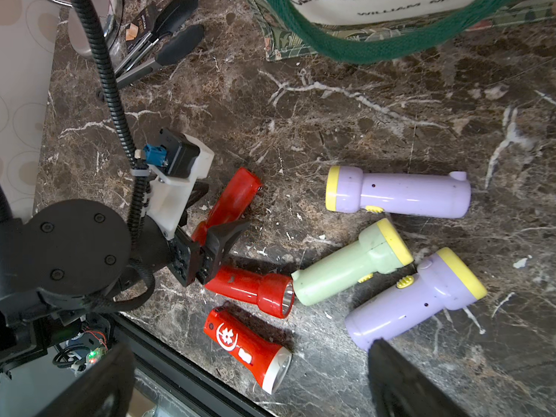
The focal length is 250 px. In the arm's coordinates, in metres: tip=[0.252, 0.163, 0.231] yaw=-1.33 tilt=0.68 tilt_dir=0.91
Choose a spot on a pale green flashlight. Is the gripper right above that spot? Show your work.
Pale green flashlight: at (348, 274)
Spot straight below the gripper: (333, 273)
Error right in the picture ~ 0.014 m
Error up in the picture ~ 0.000 m
Picture right, in the arm's axes = (cos(yaw), sin(yaw)) = (cos(-1.33), sin(-1.33)) = (0.238, -0.971)
Picture up, in the arm's axes = (-sin(yaw), cos(yaw)) = (0.971, 0.238)
Move = error right * picture right + error up * picture up = 0.014 * (0.238, -0.971) + 0.000 * (0.971, 0.238) = (0.003, -0.014) m
Target = tip + move = (0.252, 0.163) + (0.003, -0.014) = (0.255, 0.149) m
Length of the move = sqrt(0.003**2 + (-0.014)**2) = 0.014 m
Lined up (within 0.02 m)? 0.014 < 0.02, so yes
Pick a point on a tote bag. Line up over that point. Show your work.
Tote bag: at (328, 14)
Spot straight below the gripper: (333, 273)
Error right in the picture ~ 0.014 m
Error up in the picture ~ 0.189 m
Picture right, in the arm's axes = (cos(yaw), sin(yaw)) = (cos(-1.33), sin(-1.33)) = (0.238, -0.971)
Picture up, in the arm's axes = (-sin(yaw), cos(yaw)) = (0.971, 0.238)
Move = error right * picture right + error up * picture up = 0.014 * (0.238, -0.971) + 0.189 * (0.971, 0.238) = (0.187, 0.031) m
Target = tip + move = (0.252, 0.163) + (0.187, 0.031) = (0.439, 0.194) m
Length of the move = sqrt(0.187**2 + 0.031**2) = 0.190 m
Lined up already (within 0.02 m)? 0.190 >= 0.02, so no
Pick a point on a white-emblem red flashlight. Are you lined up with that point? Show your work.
White-emblem red flashlight: at (244, 349)
Spot straight below the gripper: (333, 273)
Error right in the picture ~ -0.105 m
Error up in the picture ~ -0.094 m
Picture right, in the arm's axes = (cos(yaw), sin(yaw)) = (cos(-1.33), sin(-1.33)) = (0.238, -0.971)
Picture up, in the arm's axes = (-sin(yaw), cos(yaw)) = (0.971, 0.238)
Move = error right * picture right + error up * picture up = -0.105 * (0.238, -0.971) + (-0.094) * (0.971, 0.238) = (-0.116, 0.080) m
Target = tip + move = (0.252, 0.163) + (-0.116, 0.080) = (0.136, 0.243) m
Length of the move = sqrt((-0.116)**2 + 0.080**2) = 0.141 m
Lined up (within 0.02 m)? 0.141 >= 0.02, so no
